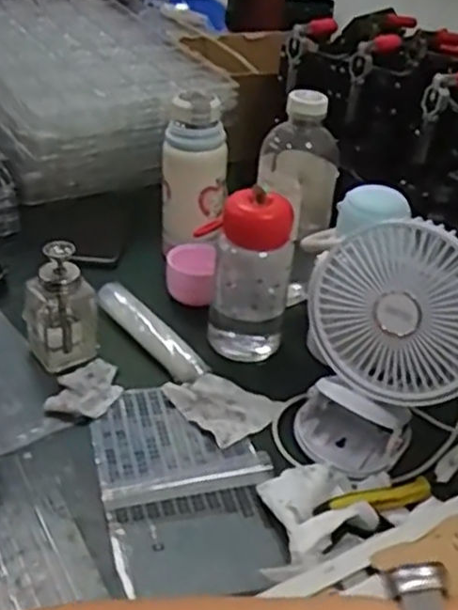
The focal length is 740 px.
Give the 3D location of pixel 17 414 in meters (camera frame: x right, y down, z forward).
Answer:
(-0.190, 0.098, 0.669)

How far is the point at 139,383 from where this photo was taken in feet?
2.367

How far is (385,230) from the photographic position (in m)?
0.599

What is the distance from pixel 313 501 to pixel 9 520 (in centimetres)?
23.5

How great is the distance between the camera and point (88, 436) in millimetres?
649

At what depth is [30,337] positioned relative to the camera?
74.3 cm

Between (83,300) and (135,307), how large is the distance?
3.46 inches

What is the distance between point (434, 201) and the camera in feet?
2.969

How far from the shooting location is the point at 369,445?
65.6cm

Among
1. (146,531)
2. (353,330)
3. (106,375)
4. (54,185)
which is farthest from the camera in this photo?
(54,185)

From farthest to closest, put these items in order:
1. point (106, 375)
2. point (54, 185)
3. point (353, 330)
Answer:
point (54, 185), point (106, 375), point (353, 330)

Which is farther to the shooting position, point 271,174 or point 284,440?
point 271,174

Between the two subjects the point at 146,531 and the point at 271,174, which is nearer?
the point at 146,531

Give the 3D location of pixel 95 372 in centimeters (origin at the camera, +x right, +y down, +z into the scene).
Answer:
(-13.0, 6.6, 72.3)

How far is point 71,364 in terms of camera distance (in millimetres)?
731

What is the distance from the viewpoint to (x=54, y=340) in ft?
2.370

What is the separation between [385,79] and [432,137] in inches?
6.04

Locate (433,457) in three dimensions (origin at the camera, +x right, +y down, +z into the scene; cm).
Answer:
(18.0, 13.4, 65.9)

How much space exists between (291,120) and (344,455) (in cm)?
34.0

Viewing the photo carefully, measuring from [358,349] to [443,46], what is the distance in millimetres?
631

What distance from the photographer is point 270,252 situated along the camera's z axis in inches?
27.45

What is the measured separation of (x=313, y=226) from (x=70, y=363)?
0.292 meters

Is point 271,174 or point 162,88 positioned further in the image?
point 162,88
